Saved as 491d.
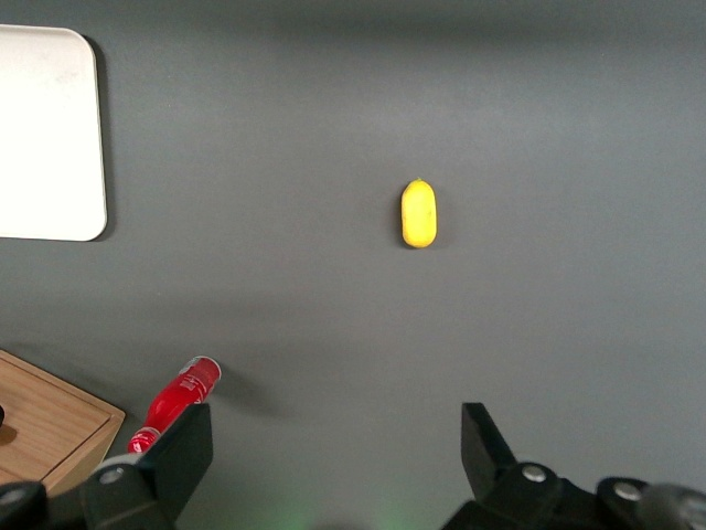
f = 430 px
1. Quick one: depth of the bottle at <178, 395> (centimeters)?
52.4
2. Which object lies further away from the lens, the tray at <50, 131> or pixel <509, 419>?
pixel <509, 419>
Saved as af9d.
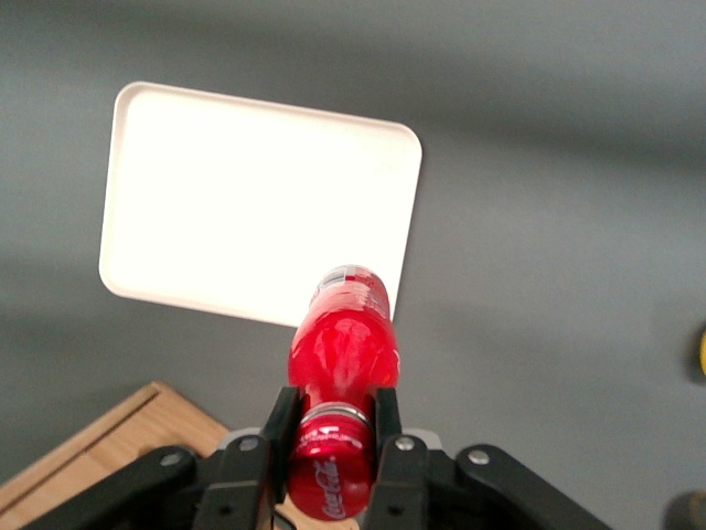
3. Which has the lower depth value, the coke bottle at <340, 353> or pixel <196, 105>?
coke bottle at <340, 353>
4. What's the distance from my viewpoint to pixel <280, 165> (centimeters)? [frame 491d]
56.8
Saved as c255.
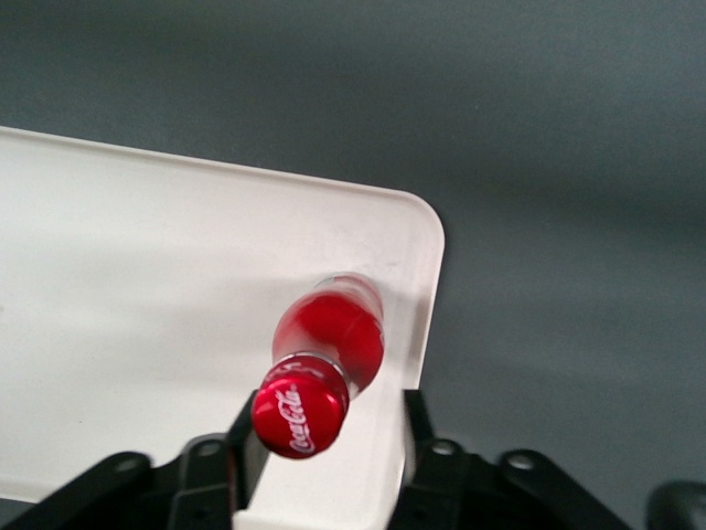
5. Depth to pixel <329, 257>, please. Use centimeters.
30.2
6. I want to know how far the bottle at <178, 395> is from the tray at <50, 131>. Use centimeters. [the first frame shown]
38.5
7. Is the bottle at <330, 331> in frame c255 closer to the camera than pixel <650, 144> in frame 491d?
yes
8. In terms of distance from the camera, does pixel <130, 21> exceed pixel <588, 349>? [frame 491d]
no
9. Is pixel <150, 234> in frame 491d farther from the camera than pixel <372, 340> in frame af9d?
yes
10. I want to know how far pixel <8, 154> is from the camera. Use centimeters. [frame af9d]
53.4
